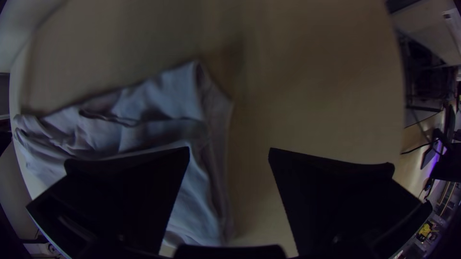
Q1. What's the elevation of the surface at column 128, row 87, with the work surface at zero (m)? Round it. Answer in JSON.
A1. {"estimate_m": 0.00}

